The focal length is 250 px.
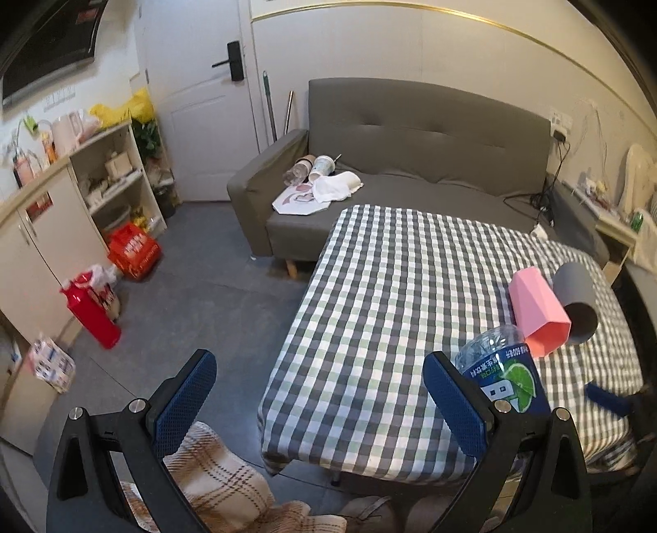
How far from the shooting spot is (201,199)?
5.412 ft

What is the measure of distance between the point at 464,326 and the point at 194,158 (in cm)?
177.7

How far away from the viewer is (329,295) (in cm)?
28.7

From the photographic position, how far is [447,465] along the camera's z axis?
14.5 cm

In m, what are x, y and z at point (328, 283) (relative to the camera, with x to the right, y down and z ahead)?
(0.009, 0.003, 0.300)

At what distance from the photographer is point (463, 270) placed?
30.3cm

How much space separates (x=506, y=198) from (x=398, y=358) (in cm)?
107.3

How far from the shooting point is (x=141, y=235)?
3.631 feet

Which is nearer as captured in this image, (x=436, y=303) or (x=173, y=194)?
(x=436, y=303)

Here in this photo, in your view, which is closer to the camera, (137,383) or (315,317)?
(315,317)

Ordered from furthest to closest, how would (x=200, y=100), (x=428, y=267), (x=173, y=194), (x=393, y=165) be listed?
1. (x=173, y=194)
2. (x=200, y=100)
3. (x=393, y=165)
4. (x=428, y=267)

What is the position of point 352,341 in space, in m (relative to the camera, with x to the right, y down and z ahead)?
(0.031, 0.059, 0.242)

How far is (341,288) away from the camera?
29.4 centimetres

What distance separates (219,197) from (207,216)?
0.585 ft

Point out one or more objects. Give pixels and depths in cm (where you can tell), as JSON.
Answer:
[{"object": "grey sofa", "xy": [411, 164], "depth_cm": 96.8}, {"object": "checked tablecloth", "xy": [390, 295], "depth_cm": 28.1}, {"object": "grey cup", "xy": [577, 301]}, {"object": "pink faceted cup", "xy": [539, 312]}]

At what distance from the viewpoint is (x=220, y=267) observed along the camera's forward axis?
3.723 ft

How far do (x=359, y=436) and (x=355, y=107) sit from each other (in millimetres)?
1147

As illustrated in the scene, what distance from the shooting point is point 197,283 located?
3.528 ft
